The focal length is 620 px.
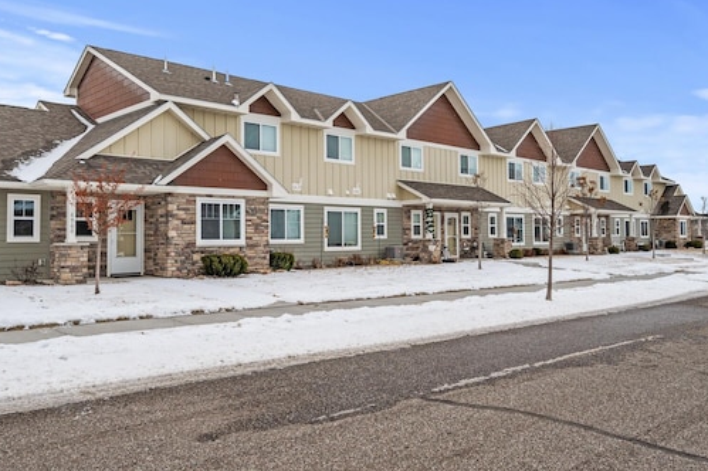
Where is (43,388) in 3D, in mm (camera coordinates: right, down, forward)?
(-3450, 1693, 6770)

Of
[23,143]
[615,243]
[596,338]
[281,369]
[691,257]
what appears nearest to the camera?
[281,369]

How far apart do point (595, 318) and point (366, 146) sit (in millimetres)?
16151

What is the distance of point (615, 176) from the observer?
47677 millimetres

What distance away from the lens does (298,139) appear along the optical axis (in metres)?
25.0

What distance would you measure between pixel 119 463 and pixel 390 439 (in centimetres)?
215

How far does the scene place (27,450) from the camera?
4.91 m

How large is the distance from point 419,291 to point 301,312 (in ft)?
16.8

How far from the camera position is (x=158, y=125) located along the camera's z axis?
20.2 metres

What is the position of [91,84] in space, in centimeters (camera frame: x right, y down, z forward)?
(-1048, -604, 2405)

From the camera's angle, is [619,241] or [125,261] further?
[619,241]

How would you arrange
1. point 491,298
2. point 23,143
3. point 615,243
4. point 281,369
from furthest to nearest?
point 615,243
point 23,143
point 491,298
point 281,369

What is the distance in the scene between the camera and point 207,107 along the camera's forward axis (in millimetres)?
21812

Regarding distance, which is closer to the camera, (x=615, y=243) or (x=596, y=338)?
(x=596, y=338)

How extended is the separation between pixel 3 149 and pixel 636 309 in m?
18.1

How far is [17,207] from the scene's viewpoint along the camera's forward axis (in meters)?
17.4

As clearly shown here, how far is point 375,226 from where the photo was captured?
27.9m

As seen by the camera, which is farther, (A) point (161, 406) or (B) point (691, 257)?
(B) point (691, 257)

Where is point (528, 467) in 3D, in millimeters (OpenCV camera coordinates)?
(1256, 1672, 4623)

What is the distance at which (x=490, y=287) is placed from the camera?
19347 mm

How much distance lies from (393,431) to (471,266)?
75.5ft

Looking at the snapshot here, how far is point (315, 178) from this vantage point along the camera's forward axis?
25.5 meters

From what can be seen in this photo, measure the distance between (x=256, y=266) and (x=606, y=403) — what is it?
15812 millimetres
